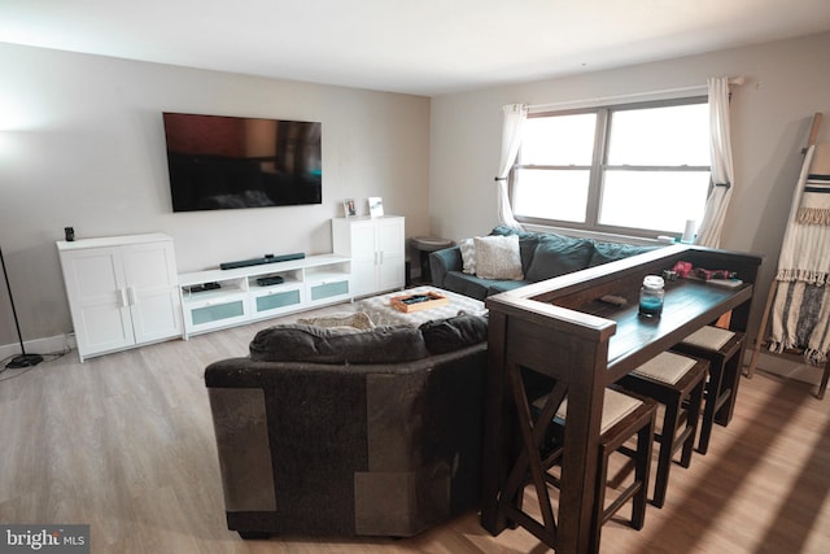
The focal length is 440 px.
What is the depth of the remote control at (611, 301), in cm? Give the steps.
Edges: (599, 298), (627, 302)
Physical span parallel to the image plane: about 13.7 cm
Span in pixels = sqrt((627 - 599)^2 + (302 - 298)^2) = 28 px
Depth = focal length * physical span / span in pixels = 440 * 13.7 / 28 = 215.3 cm
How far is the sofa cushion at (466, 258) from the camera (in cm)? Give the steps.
Edges: (465, 238), (469, 274)
Physical span parallel to the image plane: about 36.0 cm
Span in pixels = sqrt((469 - 465)^2 + (274 - 238)^2) = 36 px
Depth = focal length * physical span / span in pixels = 440 * 36.0 / 36 = 440.0 cm
